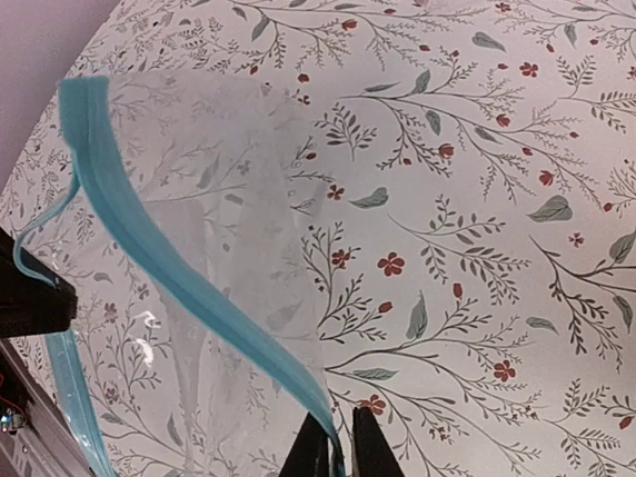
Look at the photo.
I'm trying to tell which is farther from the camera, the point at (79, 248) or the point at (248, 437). point at (79, 248)
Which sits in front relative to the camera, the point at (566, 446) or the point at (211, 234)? point at (566, 446)
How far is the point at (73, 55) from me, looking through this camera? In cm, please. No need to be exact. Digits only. 50
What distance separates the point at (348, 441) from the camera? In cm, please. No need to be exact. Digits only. 23
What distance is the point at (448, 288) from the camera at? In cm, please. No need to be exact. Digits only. 24
